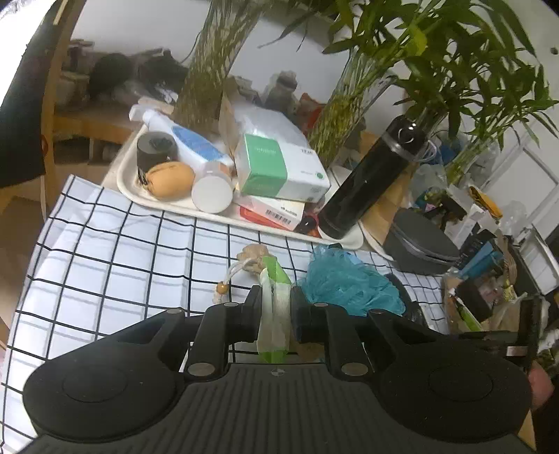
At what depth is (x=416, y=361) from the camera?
5.8 centimetres

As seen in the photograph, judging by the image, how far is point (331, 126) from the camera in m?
0.46

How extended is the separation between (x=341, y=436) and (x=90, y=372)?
6.3 centimetres

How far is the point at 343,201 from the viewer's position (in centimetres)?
42.3

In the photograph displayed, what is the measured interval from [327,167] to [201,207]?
28.4cm

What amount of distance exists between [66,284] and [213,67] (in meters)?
0.38

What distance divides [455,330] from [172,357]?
0.57 m

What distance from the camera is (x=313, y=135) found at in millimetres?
483

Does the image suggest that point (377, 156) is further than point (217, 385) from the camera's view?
Yes

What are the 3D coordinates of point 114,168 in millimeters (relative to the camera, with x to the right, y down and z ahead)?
(-243, -96, 322)

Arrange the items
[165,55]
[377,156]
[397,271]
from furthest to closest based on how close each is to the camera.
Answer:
[165,55]
[397,271]
[377,156]

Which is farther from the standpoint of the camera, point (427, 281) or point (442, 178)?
point (442, 178)

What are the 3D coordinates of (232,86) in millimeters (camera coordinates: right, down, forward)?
(-89, -288, 447)

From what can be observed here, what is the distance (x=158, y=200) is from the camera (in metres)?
0.32

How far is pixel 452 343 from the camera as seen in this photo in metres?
0.06

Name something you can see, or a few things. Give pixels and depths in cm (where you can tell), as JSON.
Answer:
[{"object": "green-and-white soft packet", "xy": [274, 314], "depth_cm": 12.8}, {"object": "beaded cord", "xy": [222, 288]}, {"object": "teal mesh pouf", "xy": [349, 283]}, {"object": "counter", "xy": [115, 251], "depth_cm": 24.8}]

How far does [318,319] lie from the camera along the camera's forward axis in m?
0.10

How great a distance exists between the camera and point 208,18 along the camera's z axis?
292 millimetres
